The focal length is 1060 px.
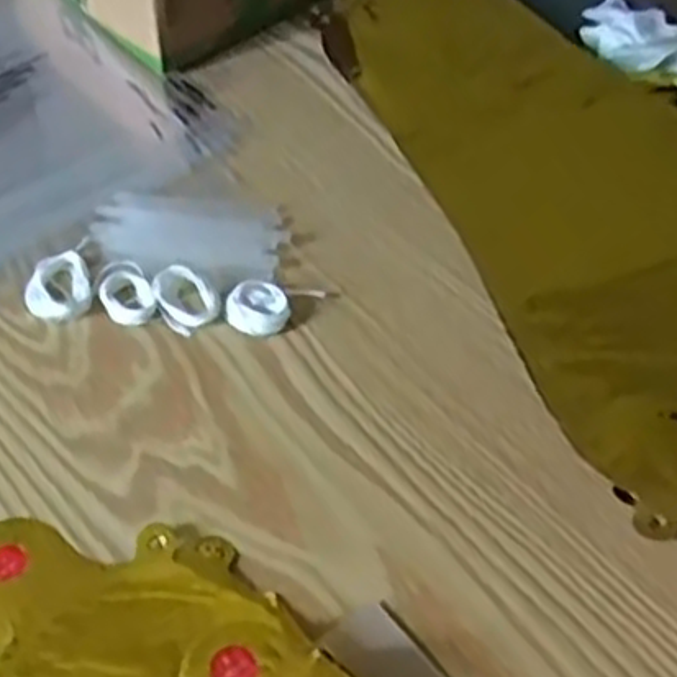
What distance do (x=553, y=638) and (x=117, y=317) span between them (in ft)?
0.746

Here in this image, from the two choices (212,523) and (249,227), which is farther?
(249,227)

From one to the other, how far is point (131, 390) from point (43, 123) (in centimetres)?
20.0

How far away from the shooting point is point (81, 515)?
40.1 cm

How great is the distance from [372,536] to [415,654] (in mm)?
50

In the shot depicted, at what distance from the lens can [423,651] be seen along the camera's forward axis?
0.368 metres

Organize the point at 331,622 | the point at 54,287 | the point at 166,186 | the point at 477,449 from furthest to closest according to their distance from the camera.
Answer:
1. the point at 166,186
2. the point at 54,287
3. the point at 477,449
4. the point at 331,622

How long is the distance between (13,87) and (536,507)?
0.374 meters

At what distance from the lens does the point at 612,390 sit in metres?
0.446

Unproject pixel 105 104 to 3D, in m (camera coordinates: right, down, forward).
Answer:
(-0.129, -0.129, 0.578)

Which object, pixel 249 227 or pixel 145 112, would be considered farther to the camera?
pixel 145 112

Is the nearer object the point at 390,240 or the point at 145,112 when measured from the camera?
the point at 390,240

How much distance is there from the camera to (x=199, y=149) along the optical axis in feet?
1.788

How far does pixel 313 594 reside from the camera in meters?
0.383

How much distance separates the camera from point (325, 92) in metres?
0.581

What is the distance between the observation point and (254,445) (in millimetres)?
424

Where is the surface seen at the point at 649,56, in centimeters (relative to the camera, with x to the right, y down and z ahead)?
(16.7, -15.3, 60.6)

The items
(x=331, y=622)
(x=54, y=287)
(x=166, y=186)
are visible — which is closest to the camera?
(x=331, y=622)

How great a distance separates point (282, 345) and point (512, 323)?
10.1 cm

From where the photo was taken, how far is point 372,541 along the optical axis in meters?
0.398

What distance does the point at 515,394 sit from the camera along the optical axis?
44.5 centimetres

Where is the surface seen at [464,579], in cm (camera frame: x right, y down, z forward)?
(4.5, 8.8, 38.8)

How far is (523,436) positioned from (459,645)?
0.314ft
